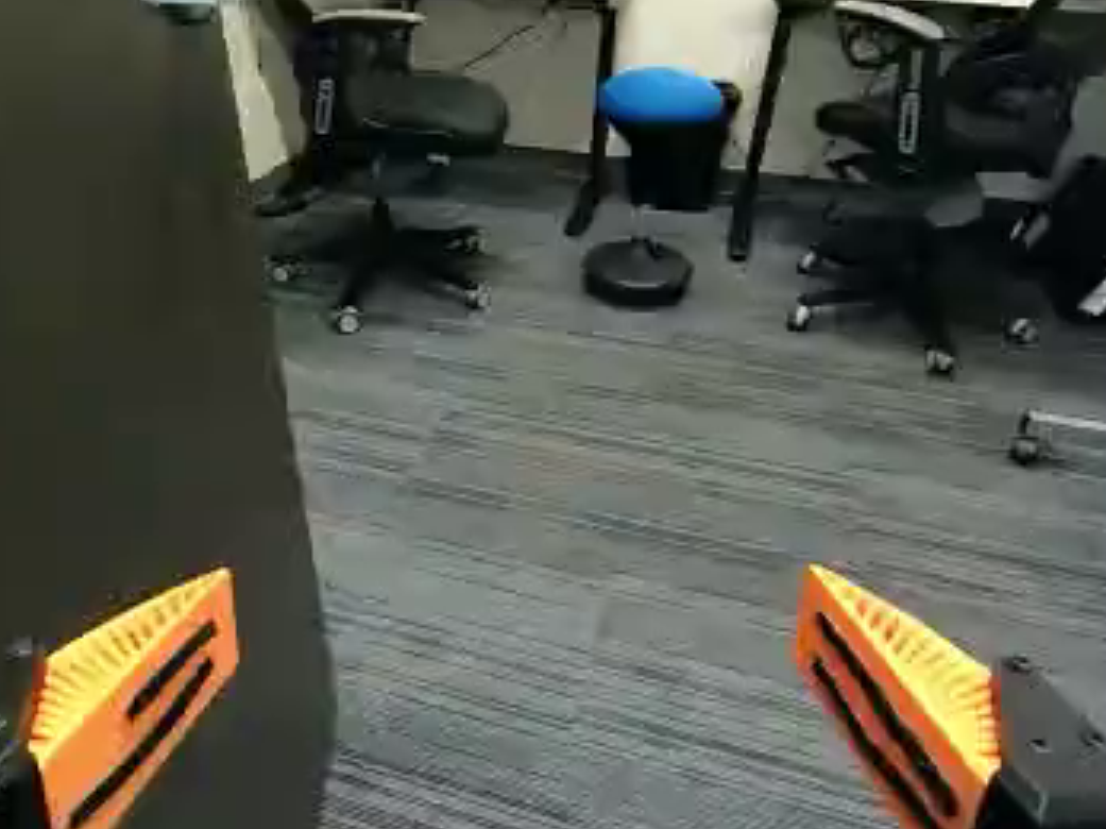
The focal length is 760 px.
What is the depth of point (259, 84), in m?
2.708
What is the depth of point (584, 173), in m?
3.031
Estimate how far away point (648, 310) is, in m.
2.172
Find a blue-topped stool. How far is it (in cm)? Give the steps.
Pixel: (674, 113)
Edges: (649, 309), (672, 67)
Span in the image = sqrt((672 - 649)**2 + (309 - 67)**2) = 243 px
True span ~ 62.5 cm
Depth = focal length * true span / span in the image = 760 * 62.5 / 243 = 195.5 cm
